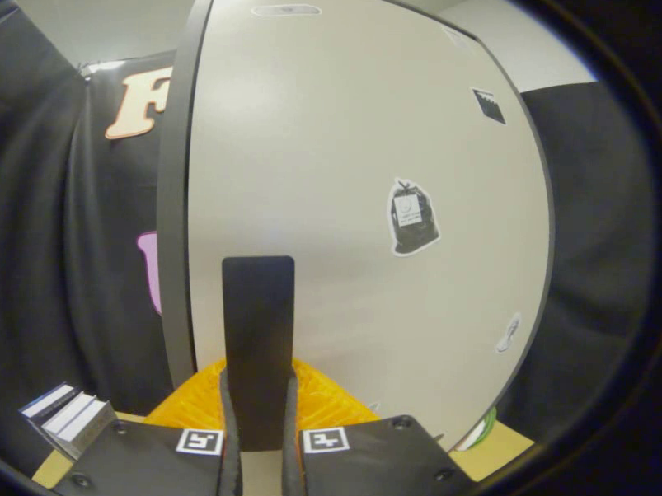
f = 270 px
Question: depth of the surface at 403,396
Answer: About 0.182 m.

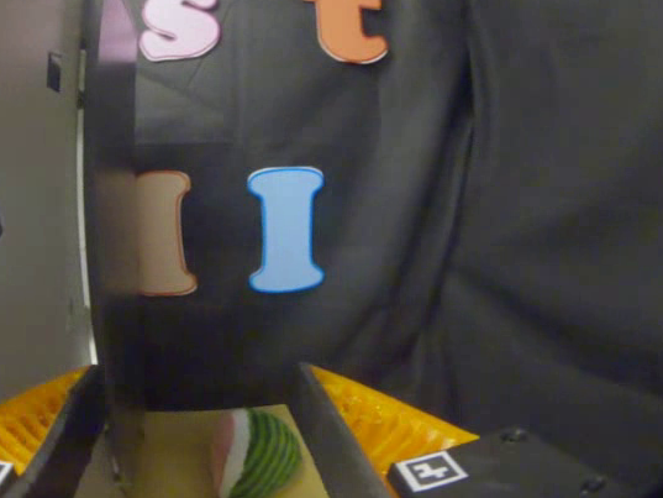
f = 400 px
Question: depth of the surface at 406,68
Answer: About 0.828 m.

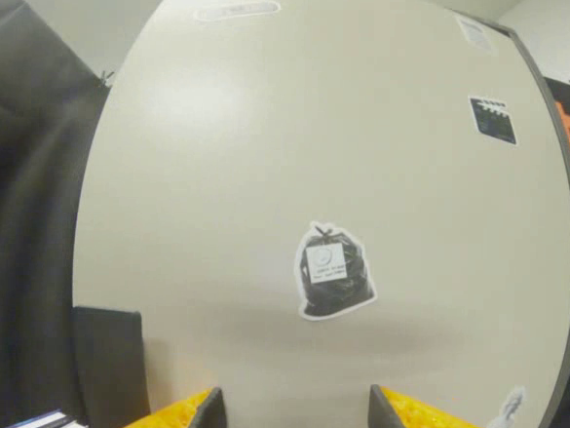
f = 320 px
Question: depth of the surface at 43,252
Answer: About 0.673 m.

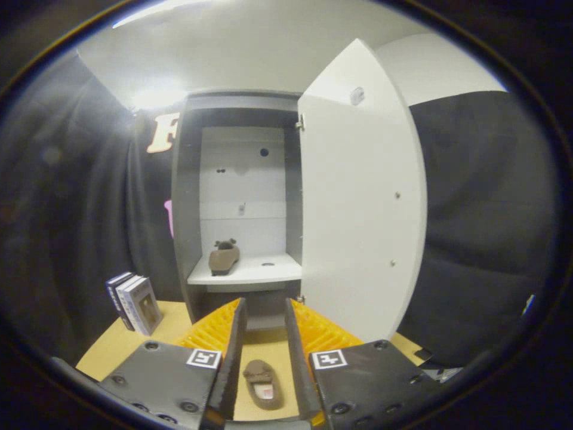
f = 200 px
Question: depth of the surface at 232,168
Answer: About 0.754 m.

